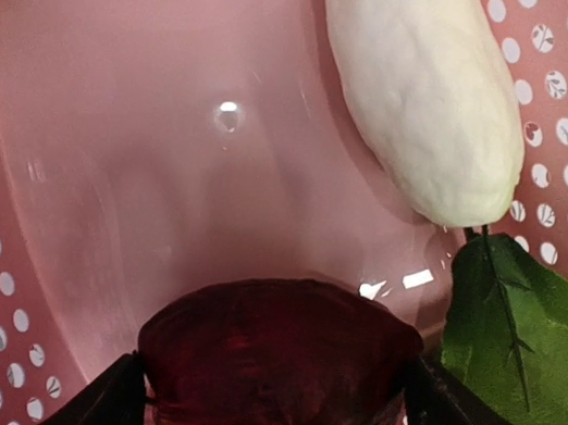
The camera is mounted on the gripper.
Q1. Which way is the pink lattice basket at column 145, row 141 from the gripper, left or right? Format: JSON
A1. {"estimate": "left"}

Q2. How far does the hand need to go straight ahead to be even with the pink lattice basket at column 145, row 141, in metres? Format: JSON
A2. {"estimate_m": 0.060}

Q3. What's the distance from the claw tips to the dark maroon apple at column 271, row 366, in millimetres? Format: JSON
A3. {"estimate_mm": 17}

